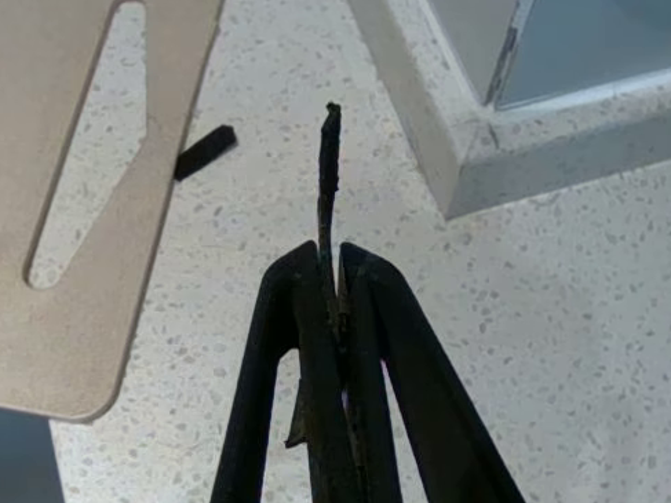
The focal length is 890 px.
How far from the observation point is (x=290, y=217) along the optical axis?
1.172 ft

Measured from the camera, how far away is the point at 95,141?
366 millimetres

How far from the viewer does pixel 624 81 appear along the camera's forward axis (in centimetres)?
34.3

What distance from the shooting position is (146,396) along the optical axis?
318 mm

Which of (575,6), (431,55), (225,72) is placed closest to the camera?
(575,6)

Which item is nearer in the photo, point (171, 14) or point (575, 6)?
point (575, 6)

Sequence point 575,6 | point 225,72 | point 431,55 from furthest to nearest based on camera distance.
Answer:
point 225,72, point 431,55, point 575,6

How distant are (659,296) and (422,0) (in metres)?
0.146

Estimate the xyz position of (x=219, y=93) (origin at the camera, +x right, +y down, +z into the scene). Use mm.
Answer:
(-52, -68, 383)

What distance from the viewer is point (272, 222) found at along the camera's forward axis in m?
0.355

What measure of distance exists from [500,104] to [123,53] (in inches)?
6.63

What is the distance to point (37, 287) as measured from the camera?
0.334 metres

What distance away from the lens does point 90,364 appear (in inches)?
12.62

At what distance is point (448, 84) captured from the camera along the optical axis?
1.085 ft

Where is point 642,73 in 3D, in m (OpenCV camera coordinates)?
(0.112, -0.065, 0.342)

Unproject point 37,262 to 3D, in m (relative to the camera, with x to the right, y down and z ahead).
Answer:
(-0.118, 0.004, 0.339)

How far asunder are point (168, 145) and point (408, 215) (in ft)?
0.338

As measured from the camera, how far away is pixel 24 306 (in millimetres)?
329

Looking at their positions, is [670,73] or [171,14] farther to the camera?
[171,14]

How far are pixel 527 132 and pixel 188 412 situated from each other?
0.160m

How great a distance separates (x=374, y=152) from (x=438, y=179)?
0.117 ft

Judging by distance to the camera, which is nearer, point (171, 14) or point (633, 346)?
point (633, 346)

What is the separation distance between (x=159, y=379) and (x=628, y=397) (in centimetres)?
17.4
